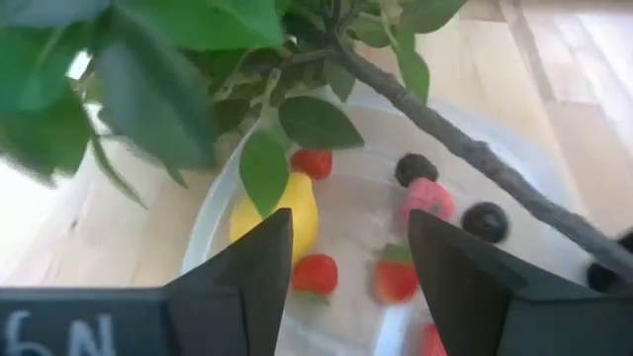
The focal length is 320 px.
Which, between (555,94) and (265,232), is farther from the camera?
(555,94)

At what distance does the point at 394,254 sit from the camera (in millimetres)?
196

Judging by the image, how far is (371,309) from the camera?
181mm

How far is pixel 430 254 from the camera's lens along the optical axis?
89 millimetres

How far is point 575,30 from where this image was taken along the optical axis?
325 millimetres

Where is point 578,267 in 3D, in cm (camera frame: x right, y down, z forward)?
(16.5, 5.6, 19.9)

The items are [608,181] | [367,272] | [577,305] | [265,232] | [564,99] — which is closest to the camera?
[577,305]

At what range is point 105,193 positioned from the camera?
0.688 ft

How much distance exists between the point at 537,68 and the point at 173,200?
33.2cm

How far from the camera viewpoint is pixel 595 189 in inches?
9.03

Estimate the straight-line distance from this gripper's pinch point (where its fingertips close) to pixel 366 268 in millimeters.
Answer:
92

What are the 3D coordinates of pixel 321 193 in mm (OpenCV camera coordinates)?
(4, 10, 214)

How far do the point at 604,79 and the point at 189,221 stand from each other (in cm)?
37.3

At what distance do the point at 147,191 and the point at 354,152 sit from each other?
144 mm

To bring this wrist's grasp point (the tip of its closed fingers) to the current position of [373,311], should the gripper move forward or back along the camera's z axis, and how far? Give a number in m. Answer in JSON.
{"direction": "forward", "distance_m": 0.071}

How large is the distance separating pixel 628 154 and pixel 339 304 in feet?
0.839

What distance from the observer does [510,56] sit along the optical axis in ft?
0.989

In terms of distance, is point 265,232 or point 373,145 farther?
point 373,145

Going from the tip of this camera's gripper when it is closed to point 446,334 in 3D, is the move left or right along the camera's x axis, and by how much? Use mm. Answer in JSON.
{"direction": "right", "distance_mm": 23}

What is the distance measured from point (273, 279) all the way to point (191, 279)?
0.086 feet

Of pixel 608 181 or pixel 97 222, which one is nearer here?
pixel 97 222

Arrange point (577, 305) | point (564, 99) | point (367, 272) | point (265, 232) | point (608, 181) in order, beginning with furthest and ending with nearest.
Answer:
1. point (564, 99)
2. point (608, 181)
3. point (367, 272)
4. point (265, 232)
5. point (577, 305)

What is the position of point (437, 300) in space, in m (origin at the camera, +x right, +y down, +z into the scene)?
(0.033, 0.033, 0.085)

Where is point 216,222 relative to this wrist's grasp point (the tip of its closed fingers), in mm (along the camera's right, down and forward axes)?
(-73, 9, 89)

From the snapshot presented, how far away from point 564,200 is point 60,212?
0.338 meters

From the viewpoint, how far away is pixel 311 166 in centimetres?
20.3

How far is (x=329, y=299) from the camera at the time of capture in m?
0.182
